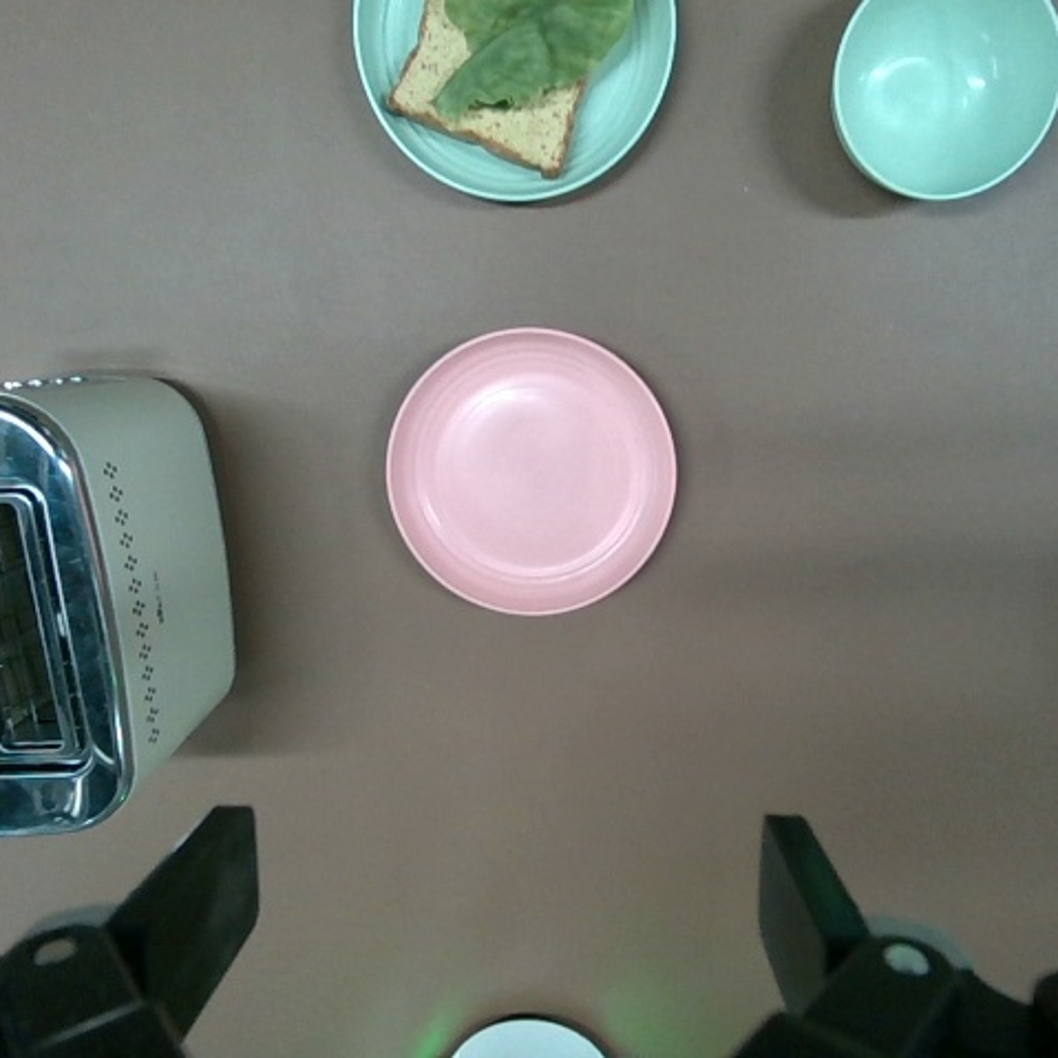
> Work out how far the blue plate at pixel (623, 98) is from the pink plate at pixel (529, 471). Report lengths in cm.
~25.0cm
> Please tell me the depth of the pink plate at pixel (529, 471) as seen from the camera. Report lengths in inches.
~23.9in
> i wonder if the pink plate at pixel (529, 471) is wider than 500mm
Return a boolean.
False
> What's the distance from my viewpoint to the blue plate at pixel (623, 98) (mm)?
~540mm
